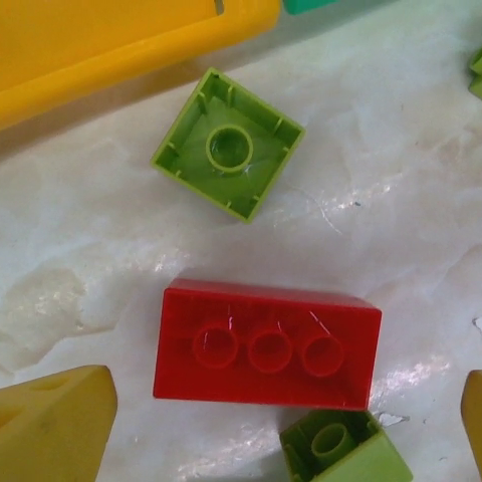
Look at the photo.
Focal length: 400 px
In image terms, the vertical direction the red lego seen at (268, 344) must move to reach the lime lego seen at (342, 449) is down.
The gripper lines up with the lime lego seen at (342, 449) by moving to the right.
To reach the lime lego seen at (342, 449), the red lego seen at (268, 344) would have to move horizontally in the image, toward the right.
